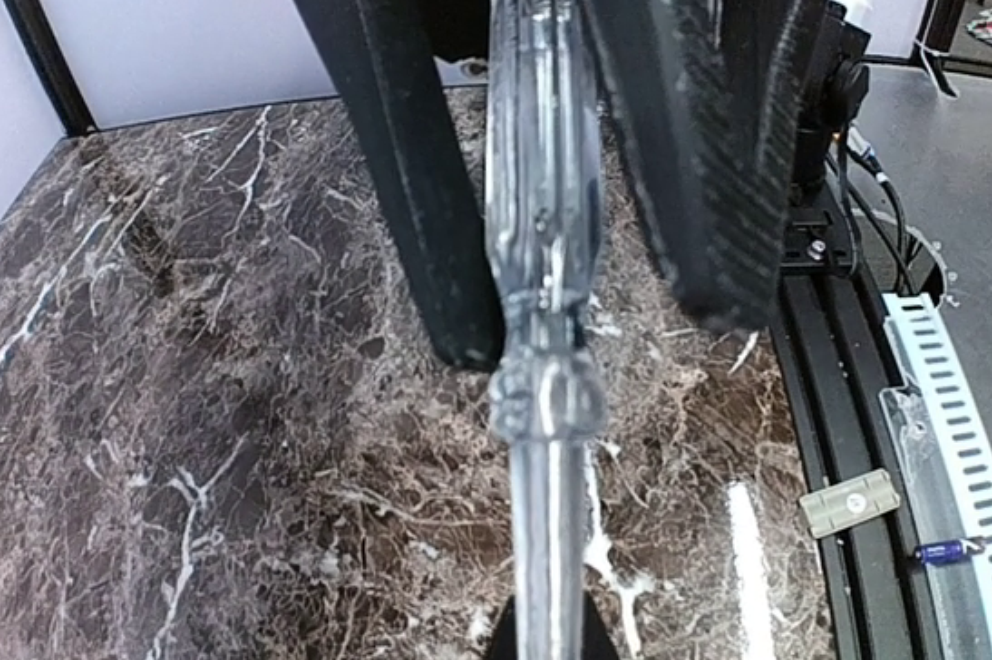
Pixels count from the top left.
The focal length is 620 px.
Distance between end-effector fingertips and the battery near (943, 553)?
~0.269 meters.
